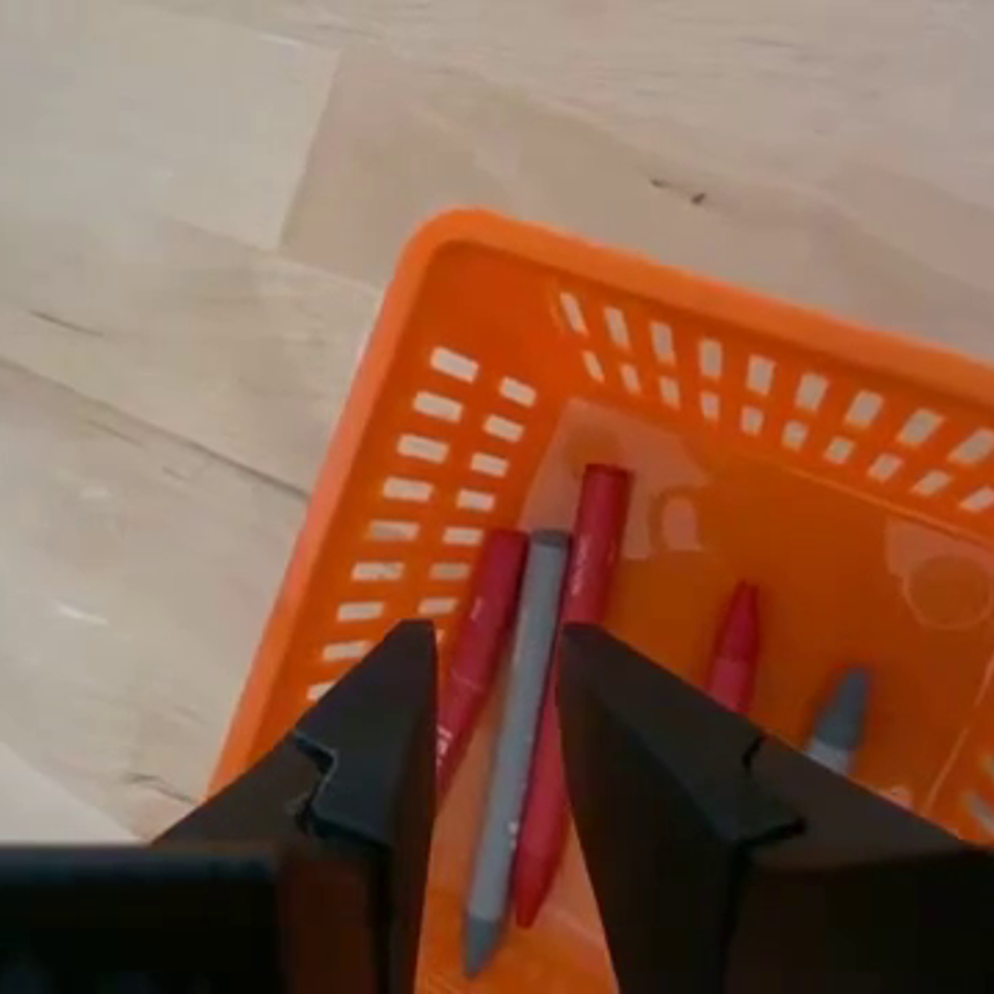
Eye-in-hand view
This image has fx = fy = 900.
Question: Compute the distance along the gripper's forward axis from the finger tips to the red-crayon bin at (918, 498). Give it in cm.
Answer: About 4.1 centimeters.

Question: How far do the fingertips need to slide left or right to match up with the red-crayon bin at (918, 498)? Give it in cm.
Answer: Right: 7.0 centimeters.

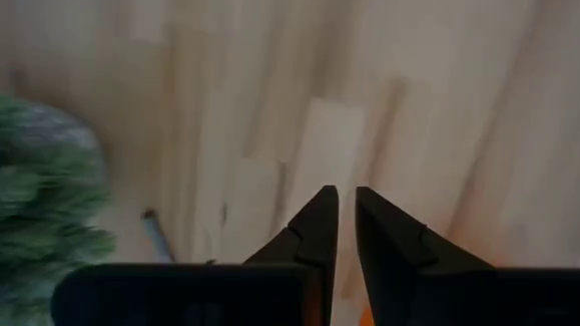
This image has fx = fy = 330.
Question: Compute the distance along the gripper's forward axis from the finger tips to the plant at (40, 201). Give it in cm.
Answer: About 2.8 centimeters.

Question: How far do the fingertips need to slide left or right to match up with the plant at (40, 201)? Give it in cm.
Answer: Left: 13.4 centimeters.

